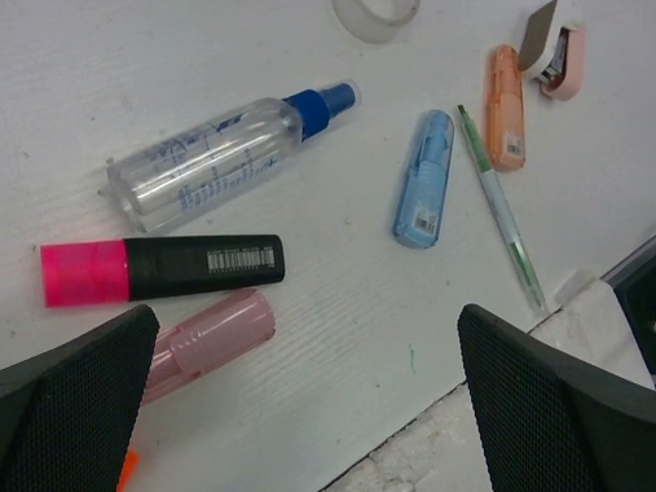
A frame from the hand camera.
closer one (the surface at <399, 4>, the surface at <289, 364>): The surface at <289, 364>.
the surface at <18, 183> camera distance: 212 mm.
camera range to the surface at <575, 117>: 370 mm.
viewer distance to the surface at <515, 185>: 334 mm.
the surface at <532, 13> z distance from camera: 365 mm.
